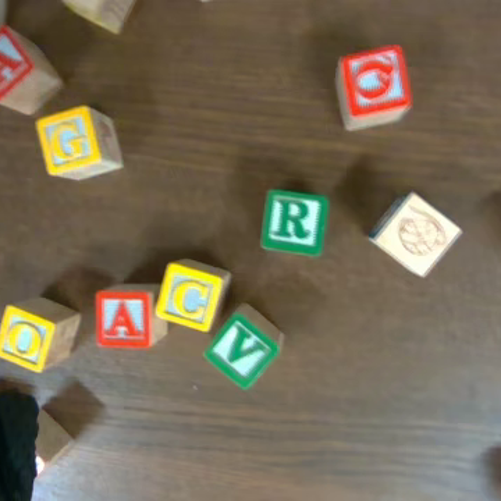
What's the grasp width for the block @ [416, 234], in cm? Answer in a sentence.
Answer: Side to side, the width of the block @ [416, 234] is about 3.4 centimetres.
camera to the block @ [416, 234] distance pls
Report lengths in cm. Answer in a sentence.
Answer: The block @ [416, 234] is at a depth of 22.1 centimetres.
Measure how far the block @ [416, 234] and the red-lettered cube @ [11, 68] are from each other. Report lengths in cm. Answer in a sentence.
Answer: A string stretched from the block @ [416, 234] to the red-lettered cube @ [11, 68] would measure 23.0 centimetres.
